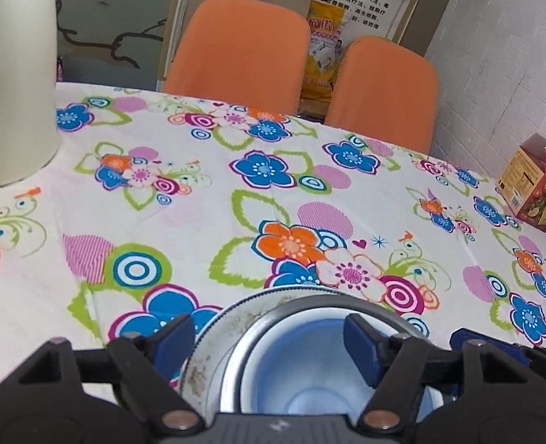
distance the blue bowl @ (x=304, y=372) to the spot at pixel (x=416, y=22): 155.9 centimeters
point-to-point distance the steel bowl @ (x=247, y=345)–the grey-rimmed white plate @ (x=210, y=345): 2.6 centimeters
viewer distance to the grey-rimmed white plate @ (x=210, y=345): 17.8 centimeters
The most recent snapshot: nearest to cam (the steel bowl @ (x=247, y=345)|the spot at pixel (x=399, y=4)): the steel bowl @ (x=247, y=345)
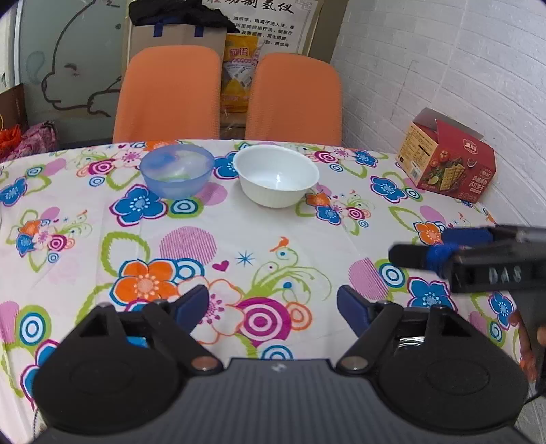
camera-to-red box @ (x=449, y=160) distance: 44.5 centimeters
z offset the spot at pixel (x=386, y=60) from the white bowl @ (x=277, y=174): 41.4 centimeters
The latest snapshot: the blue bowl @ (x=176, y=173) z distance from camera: 35.3 centimeters
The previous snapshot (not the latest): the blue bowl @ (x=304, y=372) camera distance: 18.7 centimeters
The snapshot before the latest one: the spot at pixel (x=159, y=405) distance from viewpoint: 6.2 centimeters
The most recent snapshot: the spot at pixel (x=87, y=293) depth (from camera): 19.2 centimeters
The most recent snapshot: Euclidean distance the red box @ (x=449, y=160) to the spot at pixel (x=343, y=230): 32.7 centimeters
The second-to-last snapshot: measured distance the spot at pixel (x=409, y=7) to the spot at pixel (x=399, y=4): 4.8 centimeters
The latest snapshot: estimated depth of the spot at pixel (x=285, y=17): 96.8 centimeters
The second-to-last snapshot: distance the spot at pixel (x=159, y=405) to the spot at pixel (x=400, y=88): 111.3 centimeters
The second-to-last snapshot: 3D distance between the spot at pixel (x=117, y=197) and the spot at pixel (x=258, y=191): 15.3 centimeters
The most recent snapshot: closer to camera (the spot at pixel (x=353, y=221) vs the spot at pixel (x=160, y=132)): the spot at pixel (x=353, y=221)
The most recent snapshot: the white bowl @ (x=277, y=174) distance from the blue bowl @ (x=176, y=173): 15.4 centimeters
